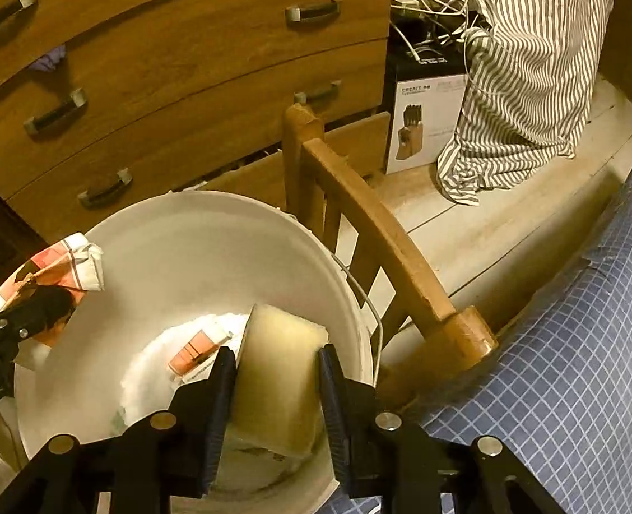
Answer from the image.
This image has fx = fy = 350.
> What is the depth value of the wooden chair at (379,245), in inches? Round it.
~9 in
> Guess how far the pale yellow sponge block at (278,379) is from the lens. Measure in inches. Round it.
~4 in
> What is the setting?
a room with a wooden floor
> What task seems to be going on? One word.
tidying
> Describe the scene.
A black gripper holds a pale yellow, sponge-like block over a round white bin with a few items inside. Another black gripper at the left holds a piece of orange and white patterned material. Around the bin are a wooden chair, wooden drawers, a box with a knife block pictured on it, striped fabric and a blue checked fabric surface.
